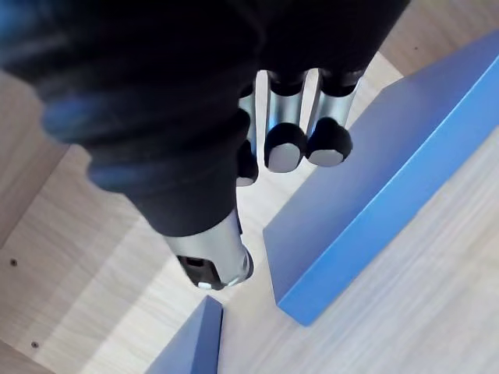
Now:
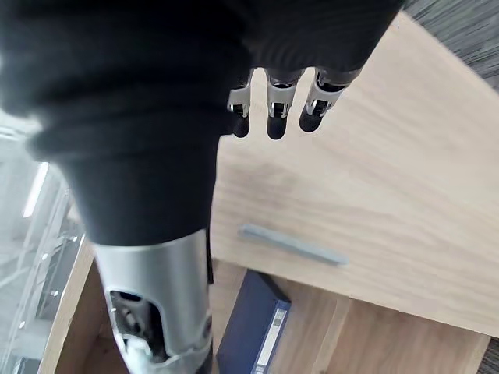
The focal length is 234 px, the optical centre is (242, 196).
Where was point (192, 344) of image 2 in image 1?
on the gripper
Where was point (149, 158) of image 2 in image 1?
on the gripper
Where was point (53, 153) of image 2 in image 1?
on the gripper
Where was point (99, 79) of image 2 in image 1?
on the gripper
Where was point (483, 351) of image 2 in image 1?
out of view
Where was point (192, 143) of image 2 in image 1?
on the gripper
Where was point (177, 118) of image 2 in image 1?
on the gripper
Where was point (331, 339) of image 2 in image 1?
out of view
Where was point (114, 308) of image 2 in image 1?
on the gripper
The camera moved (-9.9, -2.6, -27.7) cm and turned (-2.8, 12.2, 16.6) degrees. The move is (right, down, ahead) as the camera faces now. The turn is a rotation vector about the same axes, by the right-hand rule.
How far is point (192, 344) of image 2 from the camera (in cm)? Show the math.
Same point in image 1: it moves with the camera, so can't triangulate
Depth by eye ≈ 6.8 cm
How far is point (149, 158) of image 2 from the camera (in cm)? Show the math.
Same point in image 1: it moves with the camera, so can't triangulate
Depth by eye ≈ 5.5 cm
